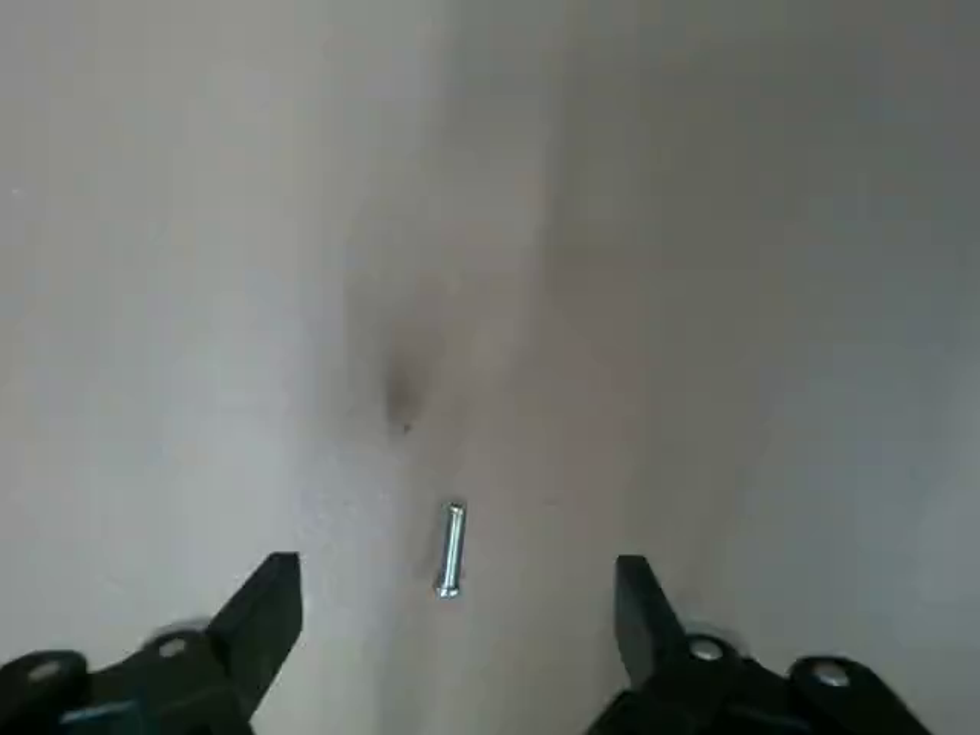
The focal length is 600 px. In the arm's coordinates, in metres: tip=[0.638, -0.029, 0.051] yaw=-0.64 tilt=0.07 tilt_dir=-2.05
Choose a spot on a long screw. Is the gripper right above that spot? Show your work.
Long screw: pixel (447, 548)
Spot straight below the gripper: (470, 489)
Error right in the image ~ -0.008 m
Error up in the image ~ -0.022 m
Image right, in the arm's axes = (cos(yaw), sin(yaw)) = (cos(-0.64), sin(-0.64)) = (0.802, -0.597)
Image up, in the arm's axes = (-sin(yaw), cos(yaw)) = (0.597, 0.802)
Move = error right * image right + error up * image up = -0.008 * (0.802, -0.597) + (-0.022) * (0.597, 0.802) = (-0.020, -0.013) m
Target = tip + move = (0.638, -0.029) + (-0.020, -0.013) = (0.618, -0.042) m
Distance to move = sqrt((-0.020)**2 + (-0.013)**2) = 0.024 m
Lined up (within 0.02 m)? 0.024 >= 0.02, so no
